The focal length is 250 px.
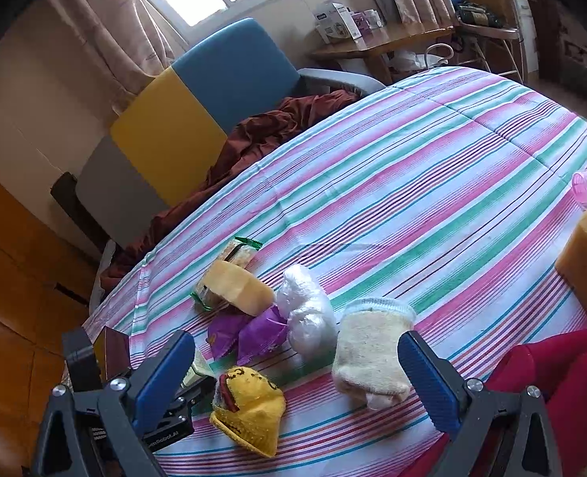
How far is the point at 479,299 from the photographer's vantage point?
15.1 cm

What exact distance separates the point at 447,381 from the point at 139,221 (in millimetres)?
1196

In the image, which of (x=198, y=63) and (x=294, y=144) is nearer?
(x=294, y=144)

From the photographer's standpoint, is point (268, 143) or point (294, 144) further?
point (268, 143)

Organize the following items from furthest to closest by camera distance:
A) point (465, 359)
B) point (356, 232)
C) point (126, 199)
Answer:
point (126, 199) → point (356, 232) → point (465, 359)

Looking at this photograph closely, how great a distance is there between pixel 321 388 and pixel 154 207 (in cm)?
104.3

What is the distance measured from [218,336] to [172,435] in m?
0.112

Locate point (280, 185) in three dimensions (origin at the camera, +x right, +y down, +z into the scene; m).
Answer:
(-0.021, -0.084, 0.382)

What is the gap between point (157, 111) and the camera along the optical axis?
0.770 metres

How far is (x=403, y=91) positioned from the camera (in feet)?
1.286

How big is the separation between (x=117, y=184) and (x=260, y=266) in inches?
38.35

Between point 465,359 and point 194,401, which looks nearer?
point 465,359

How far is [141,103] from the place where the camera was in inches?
29.11

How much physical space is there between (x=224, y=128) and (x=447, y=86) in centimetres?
77.5

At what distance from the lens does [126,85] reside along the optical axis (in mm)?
742

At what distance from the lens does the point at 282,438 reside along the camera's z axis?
159mm

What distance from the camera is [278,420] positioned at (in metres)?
0.154

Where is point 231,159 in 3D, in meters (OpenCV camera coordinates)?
(-0.154, -0.200, 0.577)

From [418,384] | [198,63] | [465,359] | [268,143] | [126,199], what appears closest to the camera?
[418,384]

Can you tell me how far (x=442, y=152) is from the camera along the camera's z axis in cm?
26.1

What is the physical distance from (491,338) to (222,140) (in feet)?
3.221

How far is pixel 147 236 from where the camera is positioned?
1.753 feet

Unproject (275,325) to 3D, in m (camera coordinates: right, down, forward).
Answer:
(-0.015, 0.071, 0.193)
